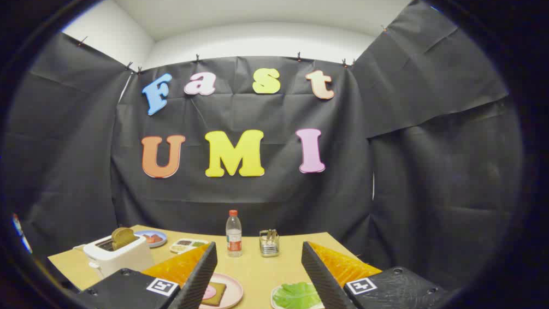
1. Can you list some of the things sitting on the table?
Toaster, bottle, plates, bread, lettuce, metal holder
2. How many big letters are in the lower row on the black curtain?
There are three letters in the lower row.
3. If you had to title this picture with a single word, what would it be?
Breakfast
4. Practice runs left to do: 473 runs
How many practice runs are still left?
473 runs
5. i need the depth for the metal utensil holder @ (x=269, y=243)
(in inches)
24.5 inches
